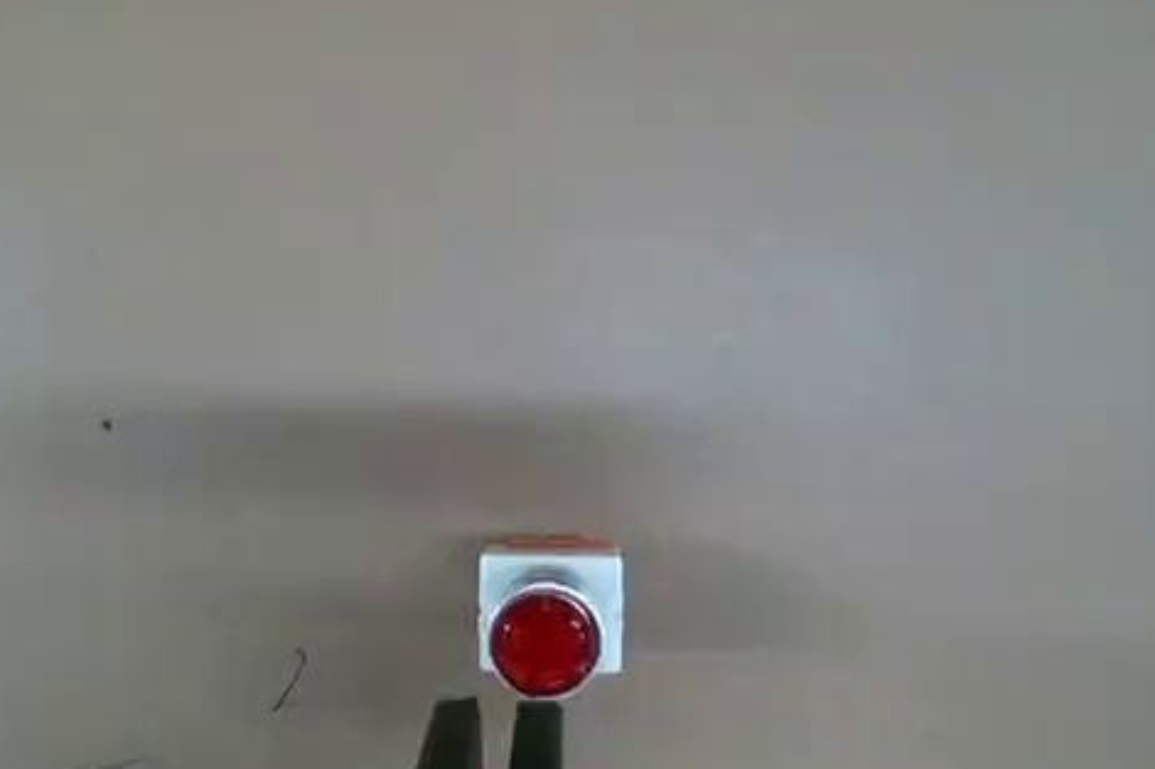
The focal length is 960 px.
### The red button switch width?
About 2.4 cm.

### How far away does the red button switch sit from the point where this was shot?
About 21.4 cm.

